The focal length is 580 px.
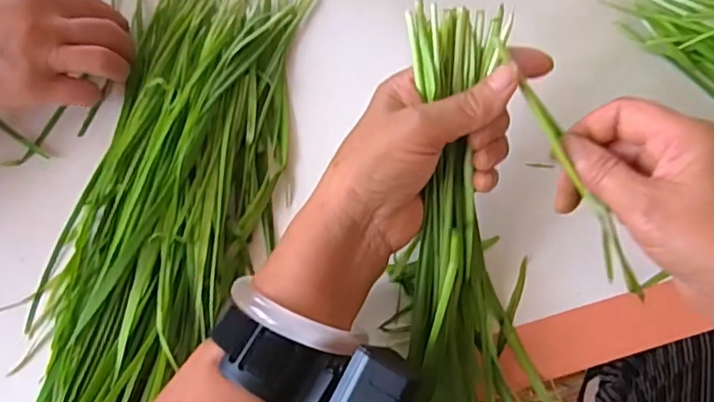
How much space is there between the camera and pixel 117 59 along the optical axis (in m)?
0.39

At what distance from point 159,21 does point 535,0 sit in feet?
0.93

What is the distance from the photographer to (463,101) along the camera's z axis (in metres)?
0.29

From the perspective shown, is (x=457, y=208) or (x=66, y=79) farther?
(x=66, y=79)

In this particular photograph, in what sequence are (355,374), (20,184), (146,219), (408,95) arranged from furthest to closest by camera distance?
1. (20,184)
2. (146,219)
3. (408,95)
4. (355,374)

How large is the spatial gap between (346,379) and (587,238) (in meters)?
0.19

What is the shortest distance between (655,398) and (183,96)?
1.704 ft

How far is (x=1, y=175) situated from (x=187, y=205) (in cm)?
14.6

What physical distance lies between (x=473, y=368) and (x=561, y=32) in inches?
10.44

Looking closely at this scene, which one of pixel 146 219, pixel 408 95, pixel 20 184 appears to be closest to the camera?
pixel 408 95

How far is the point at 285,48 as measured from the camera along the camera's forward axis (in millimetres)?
430

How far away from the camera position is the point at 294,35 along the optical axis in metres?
0.43

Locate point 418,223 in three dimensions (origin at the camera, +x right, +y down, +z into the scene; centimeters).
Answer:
(3.4, 1.2, 31.6)

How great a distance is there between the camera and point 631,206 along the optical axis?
10.90 inches

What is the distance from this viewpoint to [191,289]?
1.144ft

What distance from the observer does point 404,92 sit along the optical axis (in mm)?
308

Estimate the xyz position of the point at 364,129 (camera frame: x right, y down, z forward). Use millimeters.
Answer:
(4, -36, 294)

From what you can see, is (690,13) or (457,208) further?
(690,13)

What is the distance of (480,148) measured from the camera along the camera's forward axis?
30.7 cm

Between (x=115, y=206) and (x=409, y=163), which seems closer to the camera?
(x=409, y=163)

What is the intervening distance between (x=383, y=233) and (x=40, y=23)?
0.24 meters

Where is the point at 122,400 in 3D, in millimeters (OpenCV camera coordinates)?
(-129, 110, 323)

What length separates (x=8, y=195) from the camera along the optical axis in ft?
1.29
